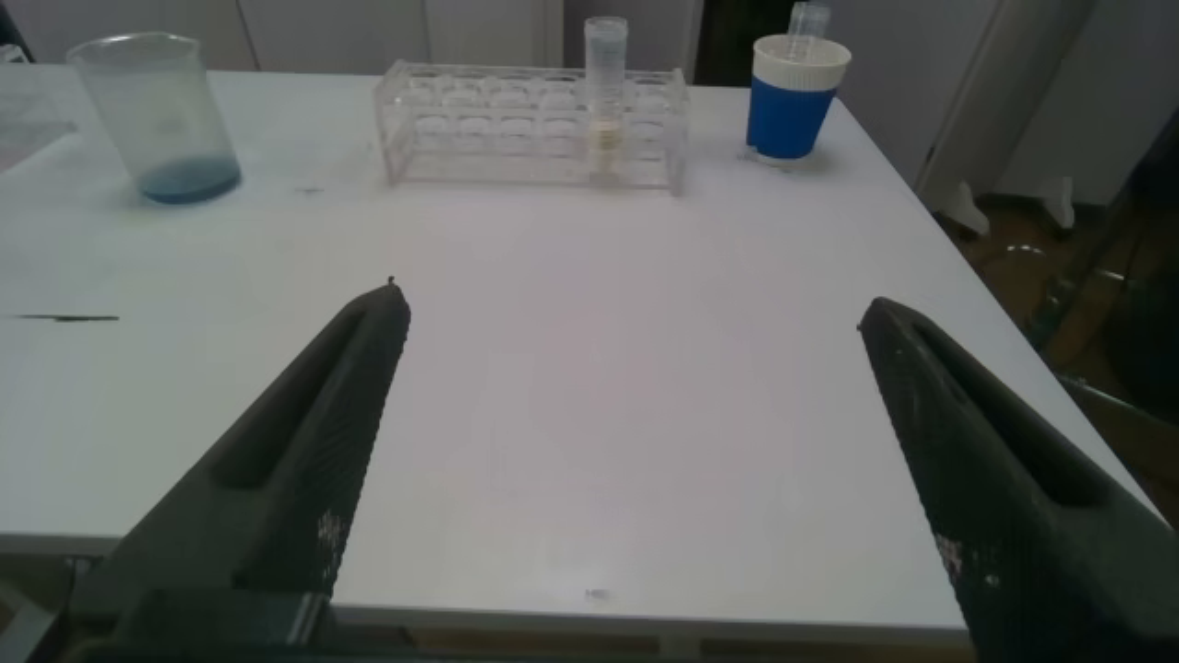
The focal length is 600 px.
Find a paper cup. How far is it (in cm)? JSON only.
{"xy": [796, 85], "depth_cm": 47.4}
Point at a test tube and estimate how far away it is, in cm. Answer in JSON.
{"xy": [608, 61], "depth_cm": 43.7}
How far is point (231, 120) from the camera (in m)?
0.57
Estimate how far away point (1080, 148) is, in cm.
169.5
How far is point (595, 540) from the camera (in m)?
0.26
